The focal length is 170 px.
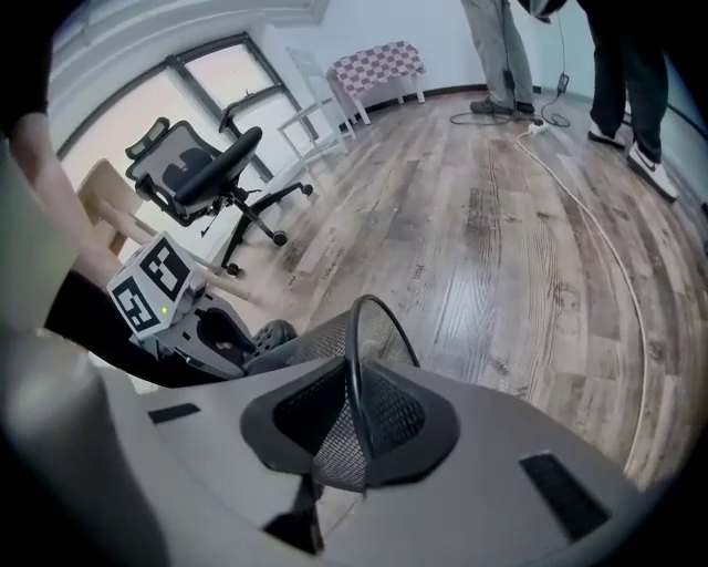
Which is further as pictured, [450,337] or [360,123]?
[360,123]

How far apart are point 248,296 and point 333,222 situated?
0.481 meters

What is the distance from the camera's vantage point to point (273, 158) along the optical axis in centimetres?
137.3

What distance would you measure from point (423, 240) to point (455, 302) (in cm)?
17.7

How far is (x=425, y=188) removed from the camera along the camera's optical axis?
0.492 m

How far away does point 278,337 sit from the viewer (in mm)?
377

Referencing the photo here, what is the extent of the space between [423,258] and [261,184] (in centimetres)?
171.7

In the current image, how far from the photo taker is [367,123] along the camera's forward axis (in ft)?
4.763

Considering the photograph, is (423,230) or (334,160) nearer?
(423,230)

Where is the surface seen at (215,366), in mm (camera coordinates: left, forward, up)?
(164, 150, -101)

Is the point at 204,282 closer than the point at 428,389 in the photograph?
No

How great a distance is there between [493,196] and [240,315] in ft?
3.223

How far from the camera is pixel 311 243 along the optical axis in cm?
61.7

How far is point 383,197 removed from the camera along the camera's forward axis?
0.565 meters

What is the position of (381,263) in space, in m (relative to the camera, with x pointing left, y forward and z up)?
(-0.067, 0.420, 0.043)

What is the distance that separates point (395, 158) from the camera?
0.699m

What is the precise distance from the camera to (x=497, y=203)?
0.345 m

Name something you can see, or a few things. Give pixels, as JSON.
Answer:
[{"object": "wastebasket", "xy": [322, 341]}]
